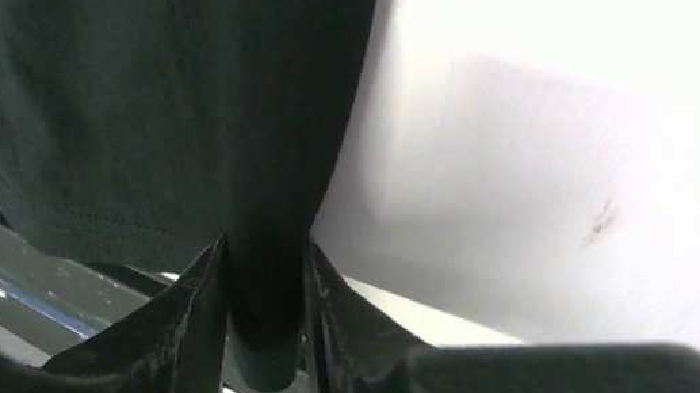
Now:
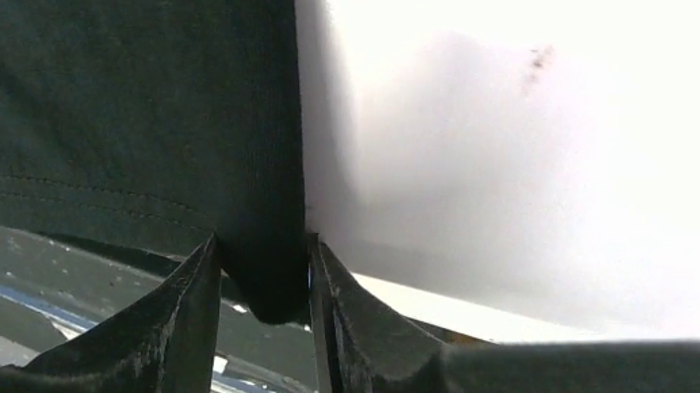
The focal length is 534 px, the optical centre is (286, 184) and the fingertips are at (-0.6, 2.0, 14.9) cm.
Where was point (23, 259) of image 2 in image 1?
[68, 284]
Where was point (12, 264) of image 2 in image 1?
[56, 286]
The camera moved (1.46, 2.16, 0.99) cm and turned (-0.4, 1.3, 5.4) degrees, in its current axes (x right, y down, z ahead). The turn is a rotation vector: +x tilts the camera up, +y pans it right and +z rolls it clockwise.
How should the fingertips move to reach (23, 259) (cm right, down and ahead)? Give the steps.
Match in image 1: (68, 284)
Lens distortion: small
With the camera's turn undone = (68, 284) rotated by (0.4, -1.3, -5.4) degrees = (64, 302)
Parallax in y = 302 - 259 = 43 px
Pixels from centre = 302 - 184 = 118 px
Depth = (focal length * move down - pixels from centre * move ahead) / parallax = (534 * 2.16 - 118 * 0.99) / 43 = (1153.44 - 116.82) / 43 = 1036.62 / 43 = 24.1 cm
Right of the camera: about -12.1 cm
Down from the camera: about 3.4 cm
From the fingertips = (right, down, depth) - fingertips = (-12.1, 3.4, 24.1) - (-0.6, 2.0, 14.9) = (-11.5, 1.4, 9.2) cm
Between the fingers? no
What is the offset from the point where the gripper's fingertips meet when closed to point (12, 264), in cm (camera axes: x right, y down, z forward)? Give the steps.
Match in image 1: (56, 286)
Lens distortion: small
With the camera's turn undone = (56, 286) rotated by (0.4, -1.3, -5.4) degrees = (52, 305)
Parallax in y = 305 - 264 = 41 px
Pixels from centre = 305 - 184 = 121 px
Depth = (focal length * move down - pixels from centre * move ahead) / parallax = (534 * 2.16 - 121 * 0.99) / 41 = (1153.44 - 119.79) / 41 = 1033.65 / 41 = 25.2 cm
Right of the camera = (x - centre x) * depth / focal length = (12 - 286) * 25.2 / 534 = -12.9 cm
Down from the camera = (y - centre y) * depth / focal length = (264 - 184) * 25.2 / 534 = 3.8 cm
From the fingertips = (right, down, depth) - fingertips = (-12.9, 3.8, 25.2) - (-0.6, 2.0, 14.9) = (-12.3, 1.8, 10.3) cm
Between the fingers? no
